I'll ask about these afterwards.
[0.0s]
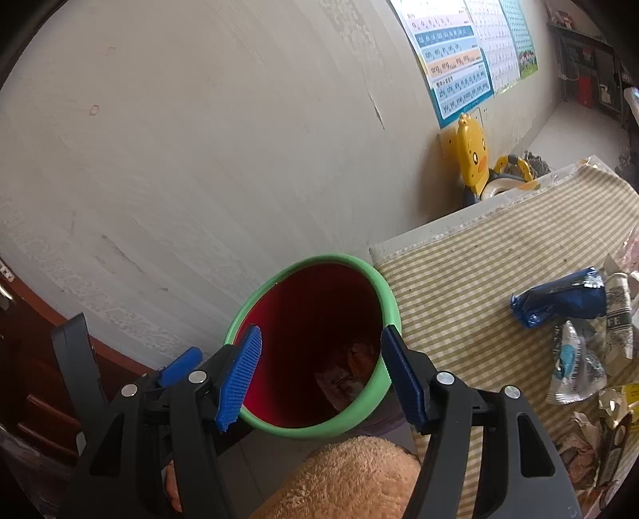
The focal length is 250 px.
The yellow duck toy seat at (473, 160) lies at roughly 53.5 centimetres from the camera.
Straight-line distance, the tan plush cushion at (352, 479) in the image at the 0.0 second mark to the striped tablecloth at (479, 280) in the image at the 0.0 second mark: 24.4 centimetres.
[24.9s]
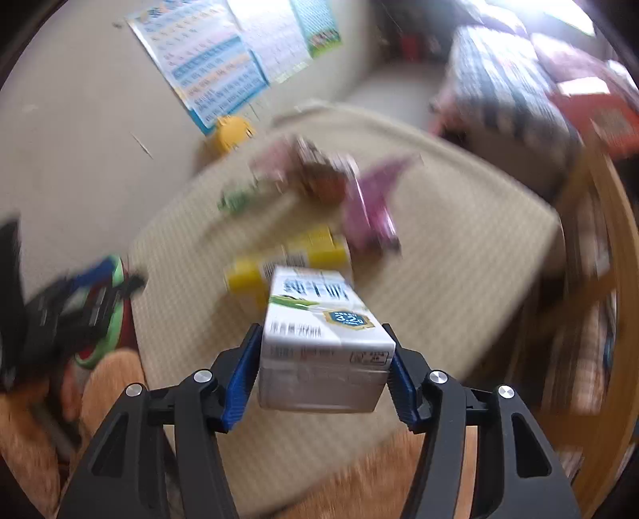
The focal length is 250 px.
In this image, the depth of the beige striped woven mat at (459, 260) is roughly 21.3 centimetres.
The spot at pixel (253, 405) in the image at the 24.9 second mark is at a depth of 20.3 centimetres.
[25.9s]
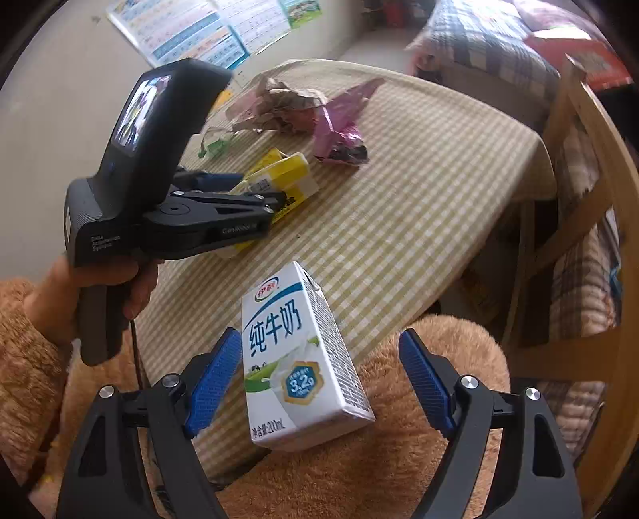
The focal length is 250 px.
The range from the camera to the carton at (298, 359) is 11.5 centimetres.
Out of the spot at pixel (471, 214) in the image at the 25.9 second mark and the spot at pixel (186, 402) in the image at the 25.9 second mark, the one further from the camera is the spot at pixel (471, 214) in the image at the 25.9 second mark.
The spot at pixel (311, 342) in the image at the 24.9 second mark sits 8.4 centimetres from the camera.
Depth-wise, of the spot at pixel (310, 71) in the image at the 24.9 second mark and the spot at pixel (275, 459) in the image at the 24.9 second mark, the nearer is the spot at pixel (275, 459) in the image at the 24.9 second mark.
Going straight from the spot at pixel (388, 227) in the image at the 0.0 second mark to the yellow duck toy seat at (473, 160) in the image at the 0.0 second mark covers 32.6 centimetres.
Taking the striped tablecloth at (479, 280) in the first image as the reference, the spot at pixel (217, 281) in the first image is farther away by 26.2 centimetres.
